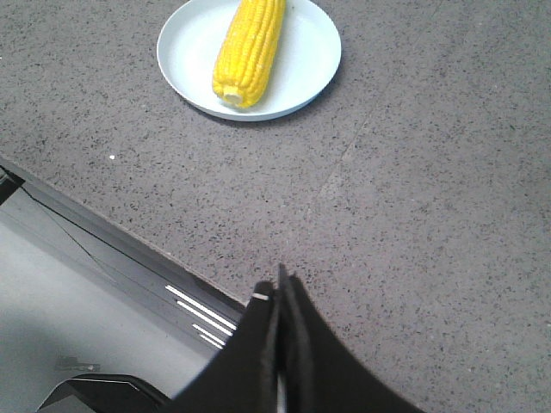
The depth of the spot at pixel 473,59 is 45.0 cm.
The spot at pixel 382,342 is at a depth of 30.9 cm.
Depth-wise, of the spot at pixel 188,44 and the spot at pixel 277,354, the nearer is the spot at pixel 277,354.
Measured point to point, the spot at pixel 473,59 and the spot at pixel 188,44 are 30.1 cm apart.
In the depth comparison of the spot at pixel 128,176 and the spot at pixel 184,401, the closer one is the spot at pixel 184,401.
The spot at pixel 467,130 appears at a camera distance of 40.4 cm.
The real-world distance between the spot at pixel 467,130 and the spot at pixel 128,176 is approximately 31.5 cm.
